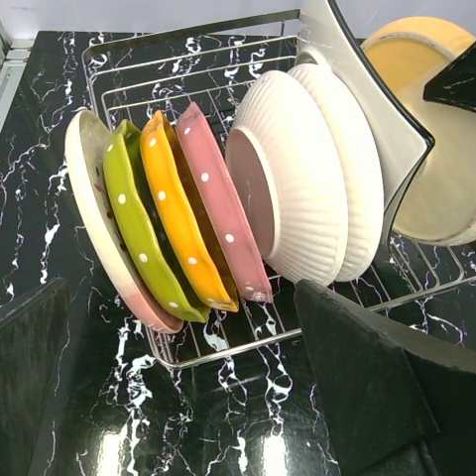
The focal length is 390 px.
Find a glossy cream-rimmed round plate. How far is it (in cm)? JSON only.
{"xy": [82, 131], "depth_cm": 29.1}
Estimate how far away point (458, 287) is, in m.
0.439
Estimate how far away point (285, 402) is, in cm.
38.3
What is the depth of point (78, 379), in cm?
39.5
